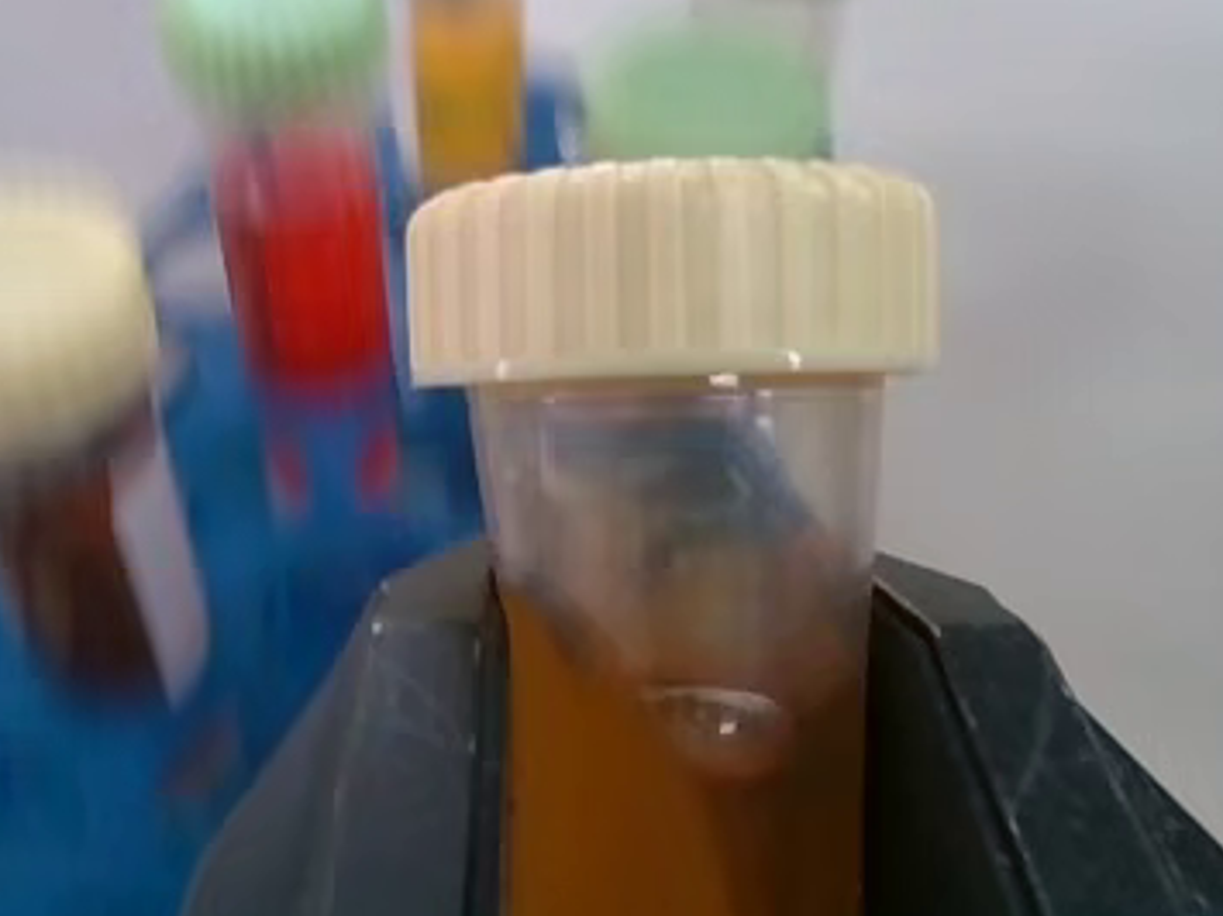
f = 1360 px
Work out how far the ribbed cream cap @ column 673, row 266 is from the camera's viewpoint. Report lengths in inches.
about 3.0 inches
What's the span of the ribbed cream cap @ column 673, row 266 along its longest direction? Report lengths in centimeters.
about 3.2 centimeters
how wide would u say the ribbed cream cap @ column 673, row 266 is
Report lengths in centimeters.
about 1.2 centimeters
